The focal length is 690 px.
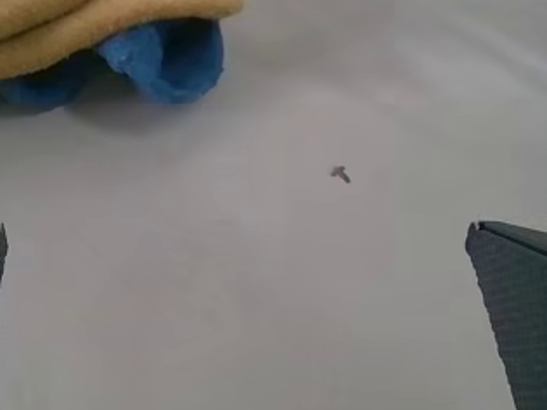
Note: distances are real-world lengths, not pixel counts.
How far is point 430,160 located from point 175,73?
0.330 feet

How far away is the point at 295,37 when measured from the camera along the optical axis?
30.9cm

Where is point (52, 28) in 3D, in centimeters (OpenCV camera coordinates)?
(-7.8, -6.3, 23.2)

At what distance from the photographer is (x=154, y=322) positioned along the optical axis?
19.2 cm

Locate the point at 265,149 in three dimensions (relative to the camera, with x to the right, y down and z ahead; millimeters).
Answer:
(-3, -20, 254)

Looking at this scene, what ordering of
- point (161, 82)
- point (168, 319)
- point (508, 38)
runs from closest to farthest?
1. point (168, 319)
2. point (161, 82)
3. point (508, 38)

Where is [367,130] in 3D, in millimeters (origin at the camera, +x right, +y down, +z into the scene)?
(36, -29, 272)

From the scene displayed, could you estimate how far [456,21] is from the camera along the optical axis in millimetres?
339

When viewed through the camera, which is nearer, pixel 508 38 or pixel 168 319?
pixel 168 319

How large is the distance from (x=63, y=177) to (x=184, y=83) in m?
0.058

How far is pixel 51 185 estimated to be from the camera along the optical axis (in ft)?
0.728

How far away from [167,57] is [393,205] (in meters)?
0.100

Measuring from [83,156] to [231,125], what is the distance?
0.058 metres

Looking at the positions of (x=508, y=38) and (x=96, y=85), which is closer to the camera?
(x=96, y=85)

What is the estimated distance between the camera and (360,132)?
0.887ft

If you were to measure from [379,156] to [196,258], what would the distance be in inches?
3.46

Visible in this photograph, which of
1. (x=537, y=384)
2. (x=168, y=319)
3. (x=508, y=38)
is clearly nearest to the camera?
(x=537, y=384)

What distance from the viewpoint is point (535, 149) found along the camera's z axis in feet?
0.919

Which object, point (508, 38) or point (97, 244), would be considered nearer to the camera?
point (97, 244)

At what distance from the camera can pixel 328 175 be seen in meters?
0.250

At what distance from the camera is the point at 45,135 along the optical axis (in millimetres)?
238

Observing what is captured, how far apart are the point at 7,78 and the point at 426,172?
0.157 metres

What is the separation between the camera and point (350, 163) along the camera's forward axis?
0.842 feet
